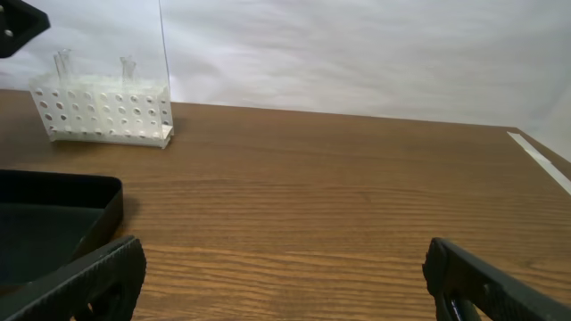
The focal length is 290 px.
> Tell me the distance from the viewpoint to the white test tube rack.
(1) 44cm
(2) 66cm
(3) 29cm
1
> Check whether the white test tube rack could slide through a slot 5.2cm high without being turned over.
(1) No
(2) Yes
1
